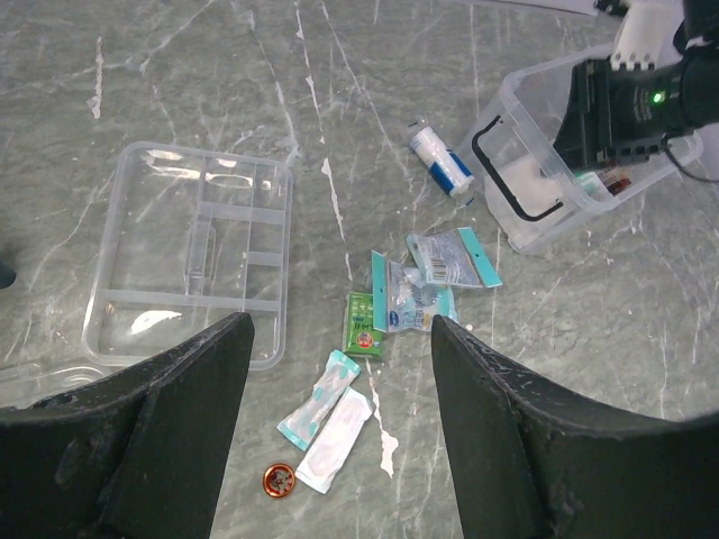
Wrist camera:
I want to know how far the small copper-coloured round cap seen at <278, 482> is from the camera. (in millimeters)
~355 mm
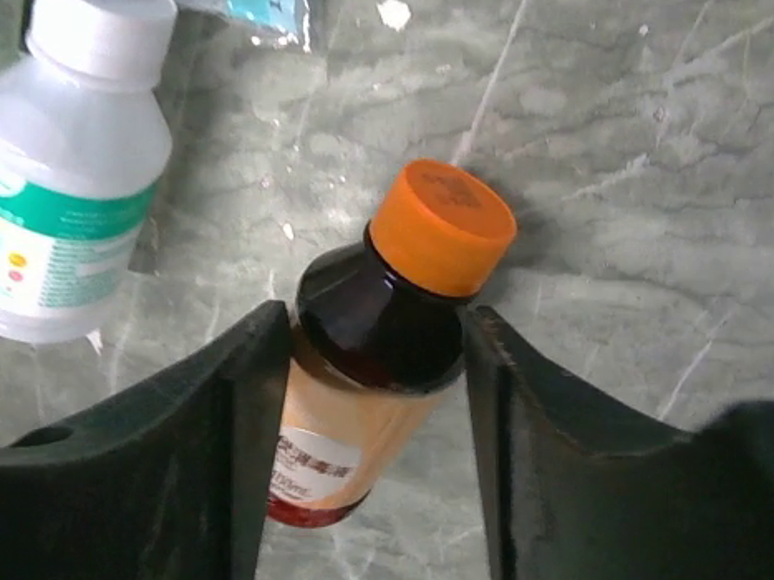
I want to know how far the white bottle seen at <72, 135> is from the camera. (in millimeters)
~149 mm
